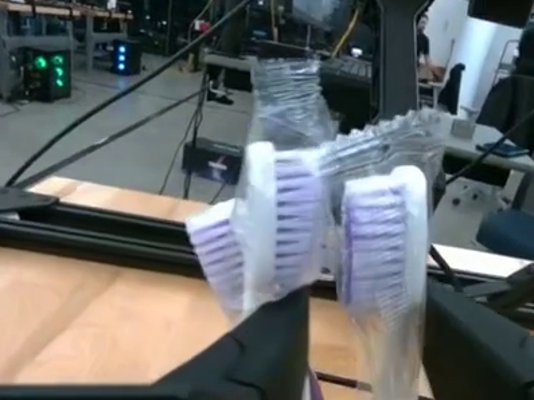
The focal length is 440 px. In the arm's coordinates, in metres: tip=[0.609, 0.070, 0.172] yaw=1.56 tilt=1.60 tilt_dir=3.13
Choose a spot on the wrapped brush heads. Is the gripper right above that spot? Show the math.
Wrapped brush heads: at (385, 244)
Where the gripper would land: below the picture
Gap right in the picture ≈ 0.002 m
Gap up in the picture ≈ -0.010 m (measured parallel to the ground, though from here the point appears above the landing spot)
Picture right, in the arm's axes = (cos(yaw), sin(yaw)) = (cos(1.56), sin(1.56)) = (0.011, 1.000)
Picture up, in the arm's axes = (-sin(yaw), cos(yaw)) = (-1.000, 0.011)
Move = gap right * picture right + gap up * picture up = 0.002 * (0.011, 1.000) + (-0.010) * (-1.000, 0.011) = (0.010, 0.002) m
New position = tip + move = (0.609, 0.070) + (0.010, 0.002) = (0.619, 0.072) m
Length of the move = sqrt(0.010^2 + 0.002^2) = 0.010 m
Lined up (within 0.02 m)? 0.010 < 0.02, so yes
